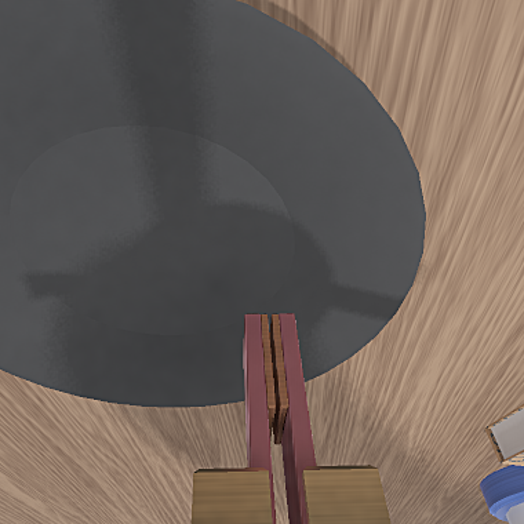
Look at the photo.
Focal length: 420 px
how much do we shift the wrist sideways to center the fingers on the plate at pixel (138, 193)
Use centimeters. Just the number. Count left as positive.
Answer:
3.6
Which way must you shift to be aligned with the spot at pixel (346, 330): left or right?
Answer:
right
The spot at pixel (43, 21) or the spot at pixel (295, 298): which one is nearer the fingertips?
Answer:
spot at pixel (295, 298)
